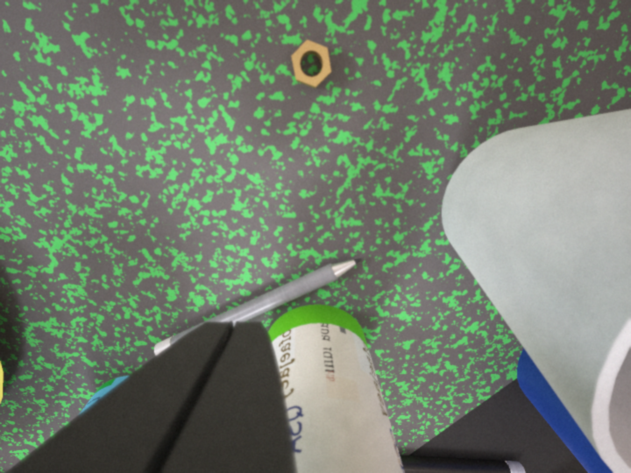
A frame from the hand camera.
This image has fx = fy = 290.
Estimate depth: the pen located at (272, 298).
1: 8.8 cm 2: 22.0 cm 3: 34.8 cm 4: 13.9 cm
Answer:
4
Pick the nearer of the cup located at (558, 258) and point (428, 300).
1: point (428, 300) 2: the cup located at (558, 258)
Answer:
2
Identify the one closer to the camera: point (432, 162) or point (449, 353).
1: point (432, 162) 2: point (449, 353)
Answer:
1
Where along the depth axis is point (286, 238), counting from the camera?
1: 28.9 cm 2: 13.6 cm
Answer:
2
what depth is the nut located at (314, 51) at
1: 4.7 cm 2: 10.3 cm
Answer:
2
